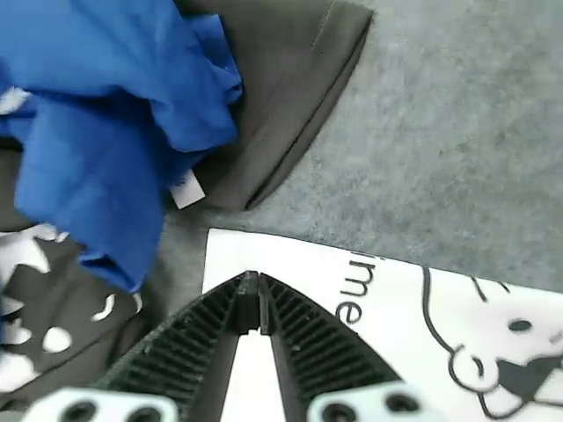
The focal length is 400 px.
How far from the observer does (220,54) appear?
0.562 feet

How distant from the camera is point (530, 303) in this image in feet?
0.644

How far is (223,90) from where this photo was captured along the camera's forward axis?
17.1cm

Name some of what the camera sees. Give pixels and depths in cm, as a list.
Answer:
- crumpled blue shirt (106, 132): 13.2 cm

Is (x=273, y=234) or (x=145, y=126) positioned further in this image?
(x=273, y=234)

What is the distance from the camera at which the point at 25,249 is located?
163mm

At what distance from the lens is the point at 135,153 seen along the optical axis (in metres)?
0.141

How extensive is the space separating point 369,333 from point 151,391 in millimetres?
142

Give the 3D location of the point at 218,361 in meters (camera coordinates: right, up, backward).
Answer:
(-0.013, -0.037, -0.097)

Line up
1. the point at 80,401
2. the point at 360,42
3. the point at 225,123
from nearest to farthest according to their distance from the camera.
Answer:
the point at 80,401 < the point at 225,123 < the point at 360,42

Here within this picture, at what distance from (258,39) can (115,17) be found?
0.221 ft

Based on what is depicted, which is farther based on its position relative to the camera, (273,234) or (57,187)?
(273,234)

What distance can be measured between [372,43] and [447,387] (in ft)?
0.562

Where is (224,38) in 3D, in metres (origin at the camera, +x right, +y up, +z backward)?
(-0.020, 0.071, -0.169)

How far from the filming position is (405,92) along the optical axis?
0.187m

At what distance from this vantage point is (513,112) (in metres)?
0.187

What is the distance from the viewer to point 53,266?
0.542ft

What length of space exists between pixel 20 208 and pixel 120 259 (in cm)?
3.3
